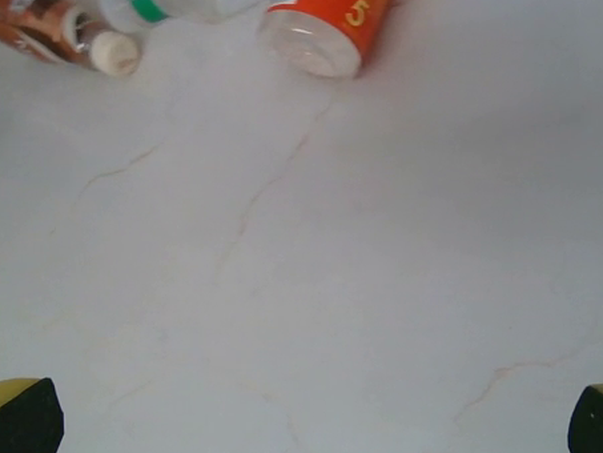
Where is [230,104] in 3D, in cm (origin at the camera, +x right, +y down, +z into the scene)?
(-4.7, -8.2, 34.9)

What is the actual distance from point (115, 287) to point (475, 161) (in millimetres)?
247

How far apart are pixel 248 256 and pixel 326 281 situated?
55 millimetres

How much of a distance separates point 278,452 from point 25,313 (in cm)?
24.3

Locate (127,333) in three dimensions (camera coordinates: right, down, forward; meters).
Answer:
(-0.113, 0.070, 0.342)

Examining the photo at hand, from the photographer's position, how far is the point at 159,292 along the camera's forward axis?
1.105 feet

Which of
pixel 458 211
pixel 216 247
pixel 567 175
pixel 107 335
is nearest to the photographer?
pixel 567 175

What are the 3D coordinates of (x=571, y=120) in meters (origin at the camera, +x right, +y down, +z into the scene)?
(0.125, -0.049, 0.238)

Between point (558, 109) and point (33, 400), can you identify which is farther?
point (558, 109)

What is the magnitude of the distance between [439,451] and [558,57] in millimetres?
192

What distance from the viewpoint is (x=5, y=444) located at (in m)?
0.079

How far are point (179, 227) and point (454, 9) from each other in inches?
8.34

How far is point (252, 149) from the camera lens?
33.0 centimetres

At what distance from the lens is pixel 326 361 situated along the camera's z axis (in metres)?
0.268

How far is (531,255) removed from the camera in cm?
23.2

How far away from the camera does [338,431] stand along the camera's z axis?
0.255m

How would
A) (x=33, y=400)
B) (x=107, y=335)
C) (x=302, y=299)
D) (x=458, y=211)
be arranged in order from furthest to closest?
(x=107, y=335), (x=302, y=299), (x=458, y=211), (x=33, y=400)

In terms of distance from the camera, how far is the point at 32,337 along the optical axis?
0.388 metres

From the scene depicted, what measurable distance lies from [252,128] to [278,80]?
0.035 m

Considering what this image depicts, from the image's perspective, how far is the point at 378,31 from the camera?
12.02 inches

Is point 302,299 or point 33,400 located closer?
point 33,400

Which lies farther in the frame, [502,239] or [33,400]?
[502,239]

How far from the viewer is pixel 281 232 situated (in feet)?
0.990
